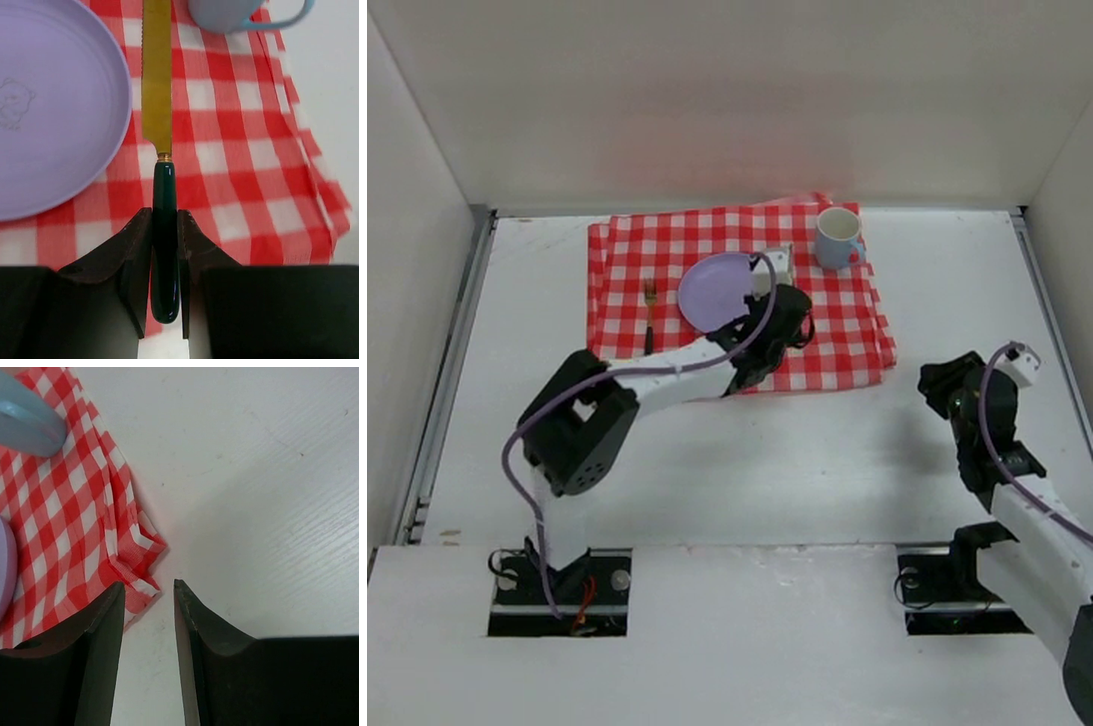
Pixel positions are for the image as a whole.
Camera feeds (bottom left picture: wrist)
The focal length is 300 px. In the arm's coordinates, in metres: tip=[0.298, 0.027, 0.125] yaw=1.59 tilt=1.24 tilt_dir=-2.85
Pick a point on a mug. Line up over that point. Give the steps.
Mug: at (12, 416)
Where the gripper would land: (233, 600)
Offset right in the picture ≈ -0.191 m
Offset up in the picture ≈ 0.202 m
Picture right, in the arm's axes = (cos(yaw), sin(yaw)) = (cos(1.59), sin(1.59)) = (-0.019, 1.000)
Picture up, in the arm's axes = (-sin(yaw), cos(yaw)) = (-1.000, -0.019)
Move = offset right · picture right + offset up · picture up = -0.191 · (-0.019, 1.000) + 0.202 · (-1.000, -0.019) = (-0.198, -0.195) m
Target = tip + move = (0.298, 0.027) + (-0.198, -0.195) = (0.100, -0.168) m
Length of the move = √((-0.198)² + (-0.195)²) = 0.278 m
Lined up before moving (within 0.02 m)? 0.278 ≥ 0.02, so no
